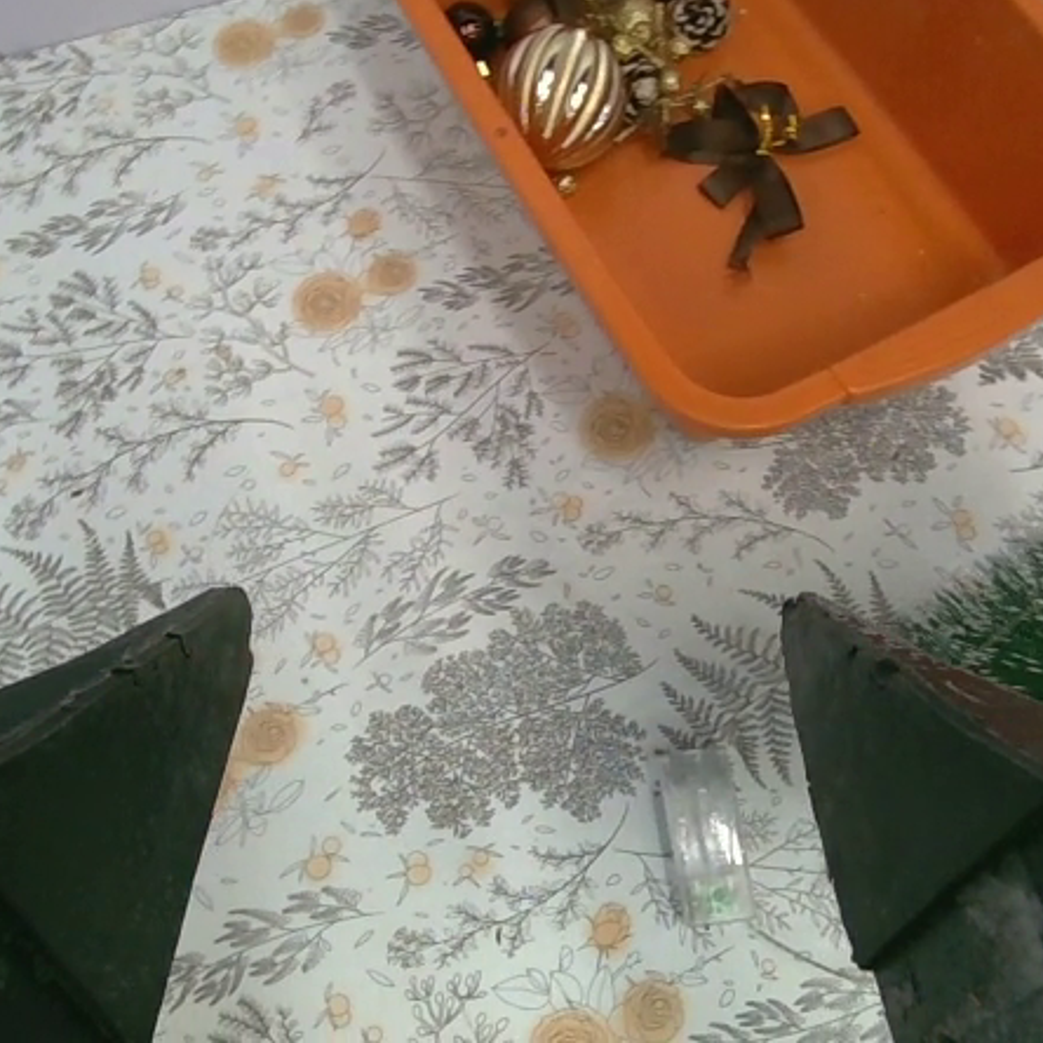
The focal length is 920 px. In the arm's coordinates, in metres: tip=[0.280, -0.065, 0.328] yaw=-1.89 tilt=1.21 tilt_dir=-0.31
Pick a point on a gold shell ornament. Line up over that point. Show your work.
Gold shell ornament: pixel (557, 81)
Where the gripper would land: (529, 748)
Gap right in the image ≈ 0.014 m
Gap up in the image ≈ 0.333 m
Image right, in the arm's axes = (cos(yaw), sin(yaw)) = (cos(-1.89), sin(-1.89)) = (-0.314, -0.949)
Image up, in the arm's axes = (-sin(yaw), cos(yaw)) = (0.949, -0.314)
Move = gap right · image right + gap up · image up = 0.014 · (-0.314, -0.949) + 0.333 · (0.949, -0.314) = (0.312, -0.118) m
Target = tip + move = (0.280, -0.065) + (0.312, -0.118) = (0.592, -0.183) m
Length of the move = √(0.312² + (-0.118)²) = 0.334 m
Already lined up (within 0.02 m)? 0.334 ≥ 0.02, so no
